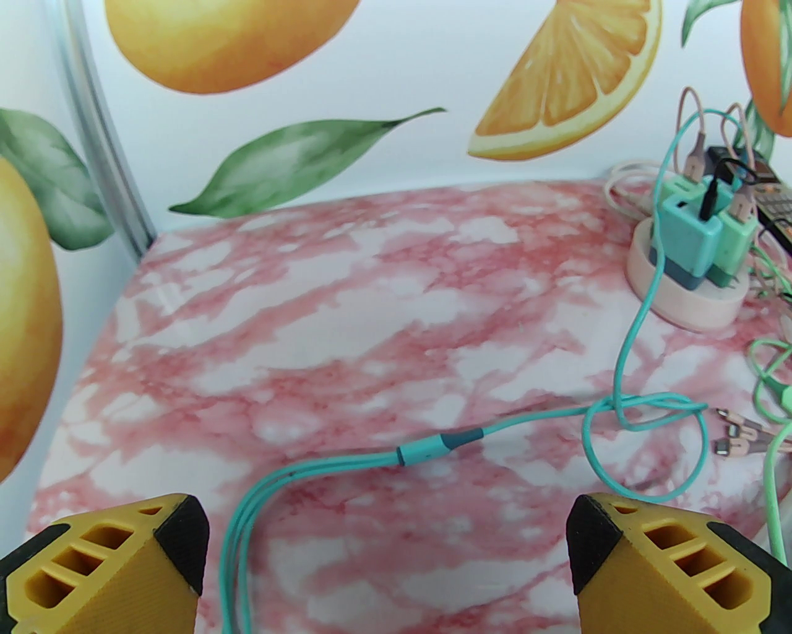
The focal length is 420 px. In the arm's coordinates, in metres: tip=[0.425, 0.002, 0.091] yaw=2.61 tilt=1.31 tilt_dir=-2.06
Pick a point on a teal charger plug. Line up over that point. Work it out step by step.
Teal charger plug: pixel (691, 238)
Going straight down, the gripper lands at: (397, 579)
Gap right in the picture ~ 0.184 m
Gap up in the picture ~ 0.125 m
Picture right, in the arm's axes = (cos(yaw), sin(yaw)) = (cos(2.61), sin(2.61)) = (-0.862, 0.507)
Picture up, in the arm's axes = (-sin(yaw), cos(yaw)) = (-0.507, -0.862)
Move = gap right * picture right + gap up * picture up = 0.184 * (-0.862, 0.507) + 0.125 * (-0.507, -0.862) = (-0.222, -0.014) m
Goal = tip + move = (0.425, 0.002) + (-0.222, -0.014) = (0.203, -0.012) m
Length of the move = sqrt((-0.222)**2 + (-0.014)**2) = 0.222 m
Lined up before the move (within 0.02 m)? 0.222 >= 0.02, so no
